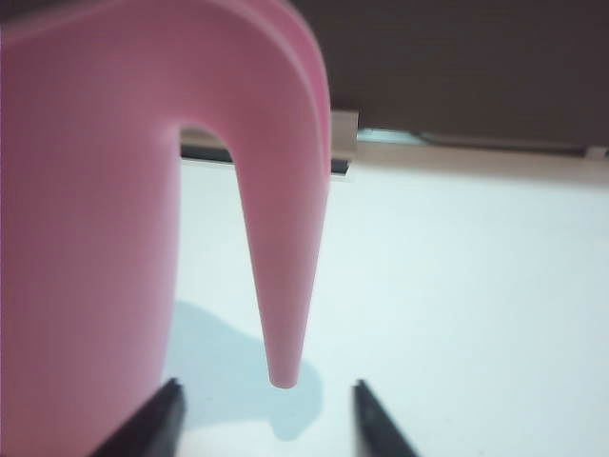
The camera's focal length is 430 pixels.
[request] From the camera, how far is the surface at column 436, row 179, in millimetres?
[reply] 544
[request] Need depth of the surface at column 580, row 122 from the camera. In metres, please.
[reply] 0.588
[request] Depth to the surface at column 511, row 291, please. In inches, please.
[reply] 13.5
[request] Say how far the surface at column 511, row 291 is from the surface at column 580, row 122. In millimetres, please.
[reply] 375
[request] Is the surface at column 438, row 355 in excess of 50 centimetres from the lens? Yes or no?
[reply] No.
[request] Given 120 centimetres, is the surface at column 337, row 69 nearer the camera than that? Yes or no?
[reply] Yes.
